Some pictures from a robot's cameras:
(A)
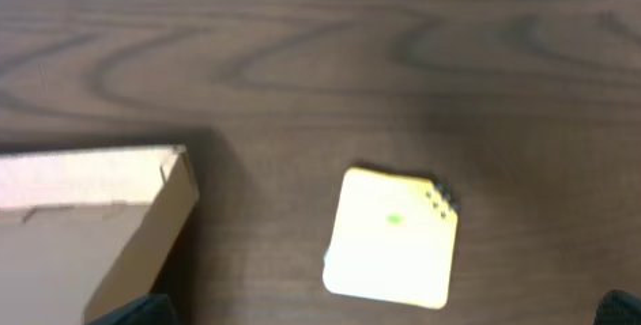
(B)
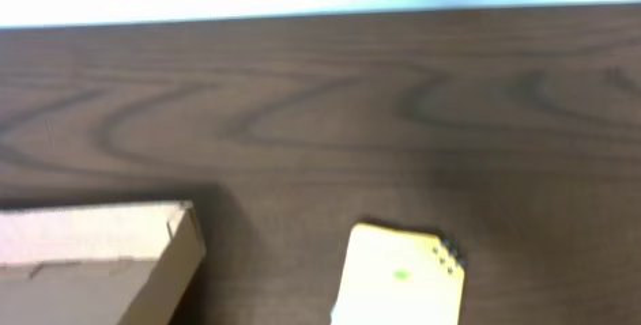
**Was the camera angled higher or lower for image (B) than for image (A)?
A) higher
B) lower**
A

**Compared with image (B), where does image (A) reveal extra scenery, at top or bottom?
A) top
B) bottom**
B

